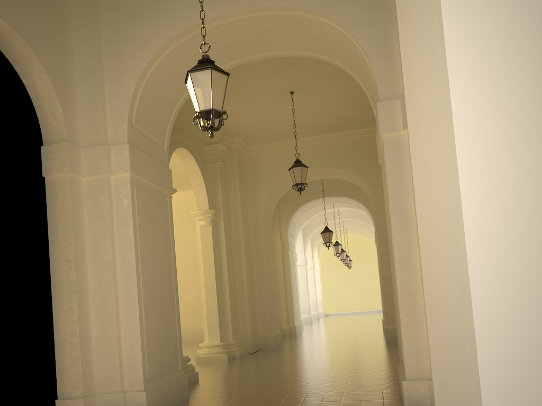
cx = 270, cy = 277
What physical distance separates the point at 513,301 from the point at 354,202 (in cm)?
1853

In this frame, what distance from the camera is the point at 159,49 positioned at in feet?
22.0

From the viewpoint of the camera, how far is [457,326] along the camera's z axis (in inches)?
70.5

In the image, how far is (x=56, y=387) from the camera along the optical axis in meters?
6.42

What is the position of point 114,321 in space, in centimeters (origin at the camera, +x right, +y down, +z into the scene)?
(-224, 63, 661)

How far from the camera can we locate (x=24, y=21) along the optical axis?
19.3 ft

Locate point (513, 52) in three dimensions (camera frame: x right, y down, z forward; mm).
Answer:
(776, -719, 1485)

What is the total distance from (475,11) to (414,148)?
3.88 ft

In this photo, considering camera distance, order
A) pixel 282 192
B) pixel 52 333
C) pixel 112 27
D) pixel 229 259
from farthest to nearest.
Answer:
1. pixel 282 192
2. pixel 229 259
3. pixel 112 27
4. pixel 52 333

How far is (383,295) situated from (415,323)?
8.86m

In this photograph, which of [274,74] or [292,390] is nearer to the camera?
[292,390]

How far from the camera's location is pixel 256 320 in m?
14.9

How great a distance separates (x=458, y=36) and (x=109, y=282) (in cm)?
597

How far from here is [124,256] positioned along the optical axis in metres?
6.72

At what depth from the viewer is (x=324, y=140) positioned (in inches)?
575

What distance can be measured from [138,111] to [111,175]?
3.68ft

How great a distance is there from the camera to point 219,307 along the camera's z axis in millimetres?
13234

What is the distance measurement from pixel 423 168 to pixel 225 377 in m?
8.17

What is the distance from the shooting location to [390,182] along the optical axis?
594cm

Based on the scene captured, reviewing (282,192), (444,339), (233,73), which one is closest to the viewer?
(444,339)

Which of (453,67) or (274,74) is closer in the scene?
(453,67)

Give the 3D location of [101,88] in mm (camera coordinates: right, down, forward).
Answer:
(-2481, -2765, 6779)

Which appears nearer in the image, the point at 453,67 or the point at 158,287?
the point at 453,67
